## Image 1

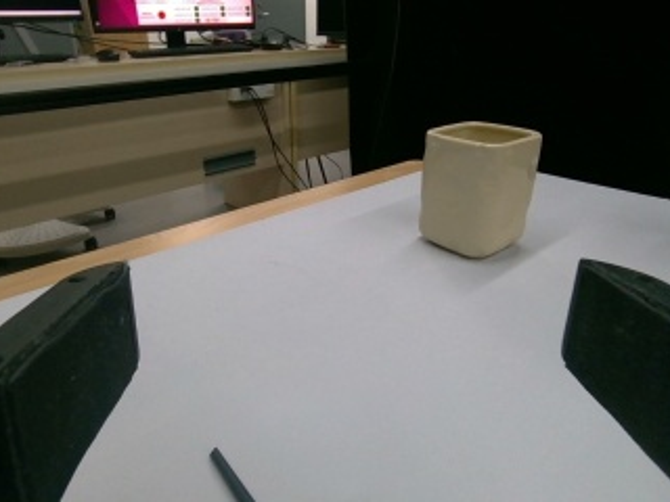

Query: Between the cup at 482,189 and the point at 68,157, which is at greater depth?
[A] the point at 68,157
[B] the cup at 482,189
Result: [A] the point at 68,157
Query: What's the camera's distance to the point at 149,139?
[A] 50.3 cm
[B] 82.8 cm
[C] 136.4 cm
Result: [C] 136.4 cm
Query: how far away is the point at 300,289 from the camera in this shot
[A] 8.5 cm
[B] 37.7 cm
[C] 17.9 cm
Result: [B] 37.7 cm
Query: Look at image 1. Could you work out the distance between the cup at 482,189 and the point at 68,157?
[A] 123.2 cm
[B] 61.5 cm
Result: [A] 123.2 cm
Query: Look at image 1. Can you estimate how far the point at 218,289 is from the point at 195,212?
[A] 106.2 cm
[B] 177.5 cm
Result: [B] 177.5 cm
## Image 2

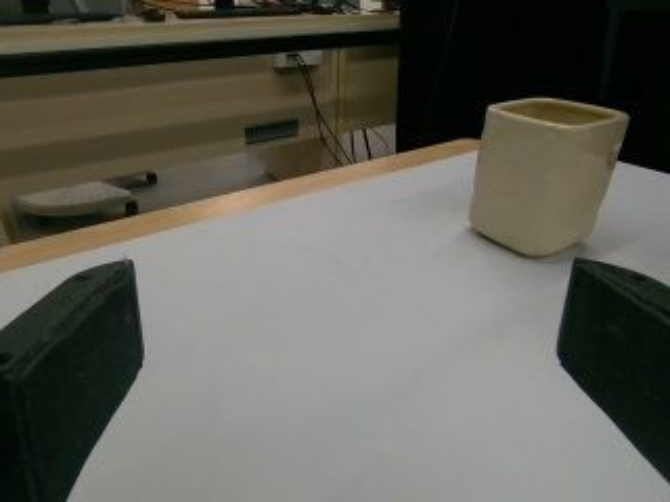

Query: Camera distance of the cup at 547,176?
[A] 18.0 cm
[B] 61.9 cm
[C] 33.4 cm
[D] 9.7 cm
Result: [C] 33.4 cm
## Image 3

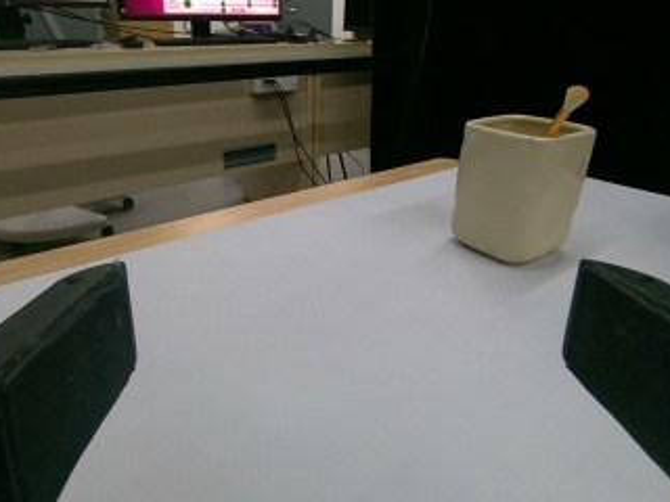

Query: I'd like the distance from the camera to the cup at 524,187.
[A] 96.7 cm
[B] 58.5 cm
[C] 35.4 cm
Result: [C] 35.4 cm
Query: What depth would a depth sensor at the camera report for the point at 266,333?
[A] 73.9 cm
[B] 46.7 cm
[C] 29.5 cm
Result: [C] 29.5 cm
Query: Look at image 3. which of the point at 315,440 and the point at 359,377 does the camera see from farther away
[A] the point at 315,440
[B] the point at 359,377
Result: [B] the point at 359,377
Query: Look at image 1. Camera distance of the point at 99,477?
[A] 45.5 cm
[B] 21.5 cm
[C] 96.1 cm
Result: [B] 21.5 cm
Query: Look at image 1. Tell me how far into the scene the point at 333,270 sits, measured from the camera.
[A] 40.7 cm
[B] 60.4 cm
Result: [A] 40.7 cm
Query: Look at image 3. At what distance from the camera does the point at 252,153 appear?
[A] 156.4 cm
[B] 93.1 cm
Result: [A] 156.4 cm
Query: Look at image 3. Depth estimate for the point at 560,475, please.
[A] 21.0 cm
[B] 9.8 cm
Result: [A] 21.0 cm
